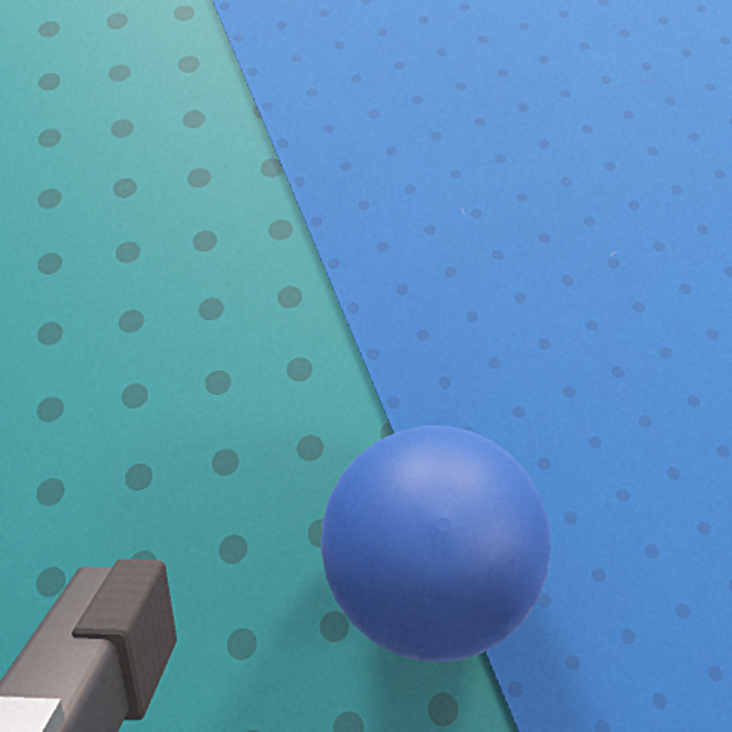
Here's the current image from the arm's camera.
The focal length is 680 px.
<question>Does pixel (x=346, y=424) lie on the left-hand or right-hand side of the gripper?</question>
<answer>Left.</answer>
<question>Are my finger tips less than 1.2 cm off from the ball? Answer yes or no.</question>
<answer>no</answer>
